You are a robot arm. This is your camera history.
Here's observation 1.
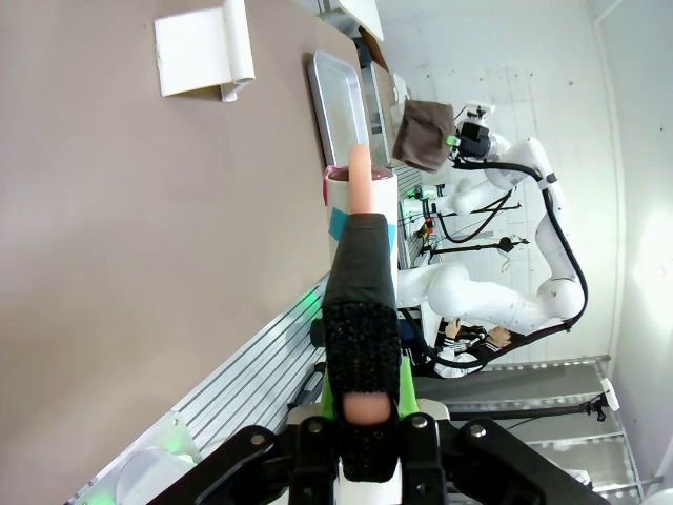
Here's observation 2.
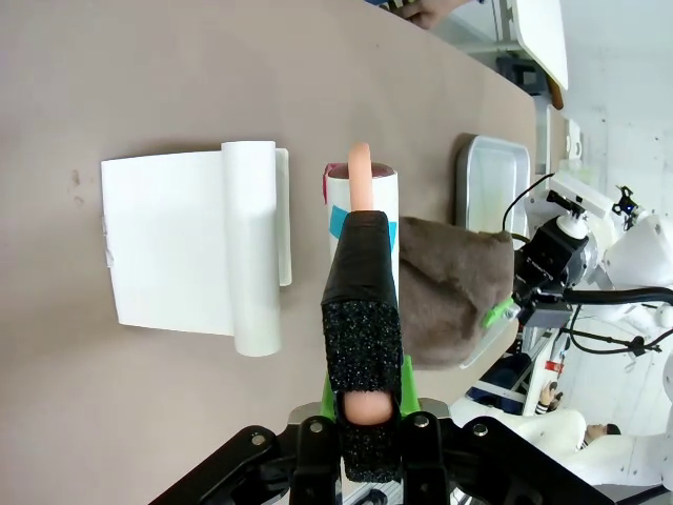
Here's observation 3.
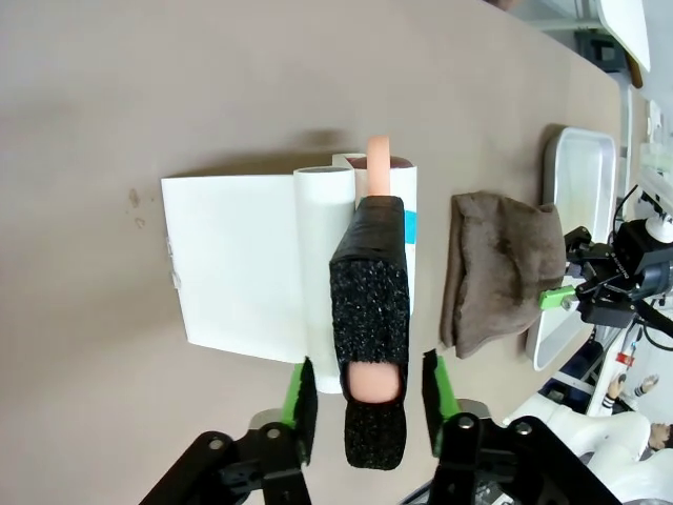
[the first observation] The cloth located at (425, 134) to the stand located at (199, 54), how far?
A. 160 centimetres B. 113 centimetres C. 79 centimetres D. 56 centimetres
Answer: D. 56 centimetres
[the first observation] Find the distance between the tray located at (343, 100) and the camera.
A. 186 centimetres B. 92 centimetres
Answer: B. 92 centimetres
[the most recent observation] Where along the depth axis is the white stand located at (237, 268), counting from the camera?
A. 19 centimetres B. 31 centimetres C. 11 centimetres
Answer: A. 19 centimetres
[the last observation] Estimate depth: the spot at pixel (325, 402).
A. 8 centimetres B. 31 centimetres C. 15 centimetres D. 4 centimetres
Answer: B. 31 centimetres
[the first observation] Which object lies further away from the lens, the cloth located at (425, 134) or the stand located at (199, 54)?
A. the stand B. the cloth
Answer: B. the cloth
